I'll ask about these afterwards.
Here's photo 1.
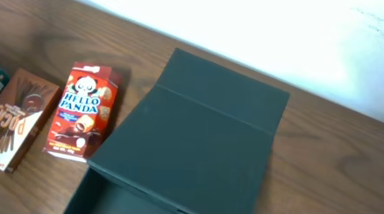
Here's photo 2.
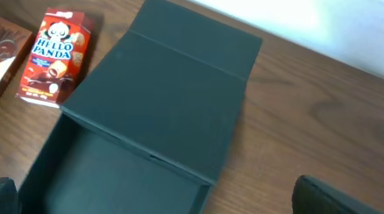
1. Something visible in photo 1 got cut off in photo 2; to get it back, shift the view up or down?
Up.
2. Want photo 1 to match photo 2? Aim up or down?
Down.
